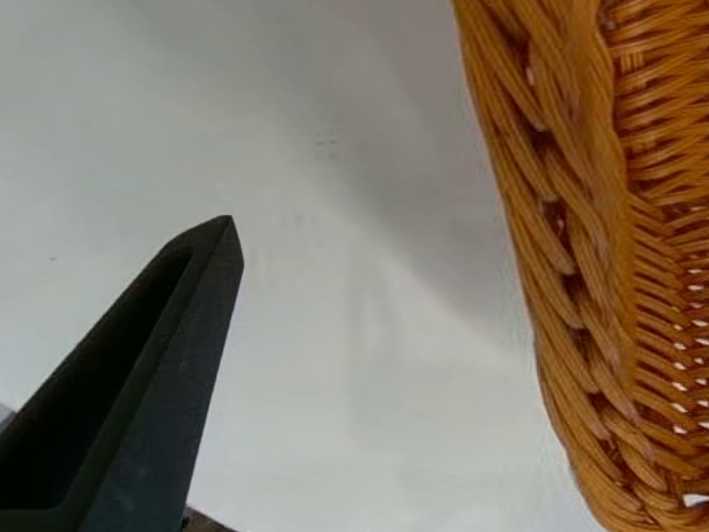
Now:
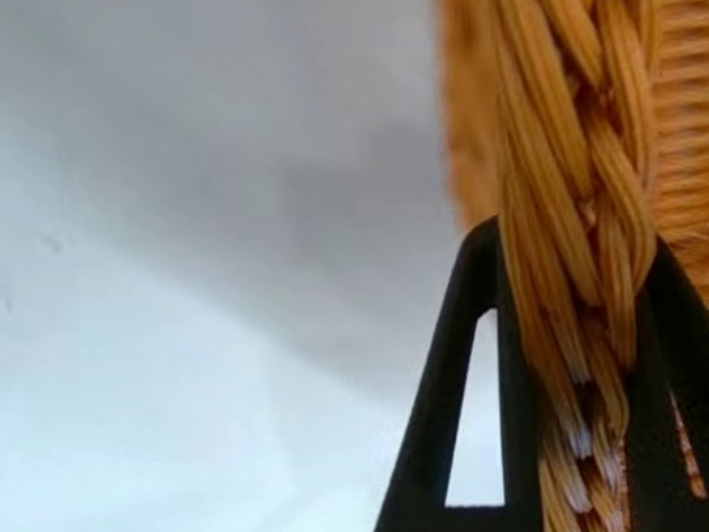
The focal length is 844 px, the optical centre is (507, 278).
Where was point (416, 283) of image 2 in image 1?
hidden
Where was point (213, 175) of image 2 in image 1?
[446, 190]
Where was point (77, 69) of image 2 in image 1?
[357, 86]
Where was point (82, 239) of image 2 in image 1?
[330, 230]
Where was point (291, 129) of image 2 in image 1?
hidden
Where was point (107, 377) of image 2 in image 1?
[322, 354]
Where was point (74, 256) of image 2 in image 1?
[320, 244]
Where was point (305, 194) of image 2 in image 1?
hidden
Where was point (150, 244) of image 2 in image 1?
[382, 243]
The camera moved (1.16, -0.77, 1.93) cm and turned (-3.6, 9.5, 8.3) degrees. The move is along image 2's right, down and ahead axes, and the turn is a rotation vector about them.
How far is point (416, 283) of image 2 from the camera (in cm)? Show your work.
In image 1: hidden, so can't triangulate
Depth by eye ≈ 23.7 cm
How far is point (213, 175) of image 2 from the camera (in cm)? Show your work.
In image 1: (446, 190)
Lens distortion: small
Corrected for the turn = (446, 190) rotated by (3.6, -9.5, -8.3) degrees = (285, 153)
Parallax in x = 285 − 213 = 72 px
Pixels from centre = 285 − 507 = -222 px
Depth = (focal length × move right − pixels from centre × move ahead) / parallax = (844 × 1.16 − (-222) × 1.93) / 72 = (979.04 − (-428.46)) / 72 = 1407.5 / 72 = 19.5 cm
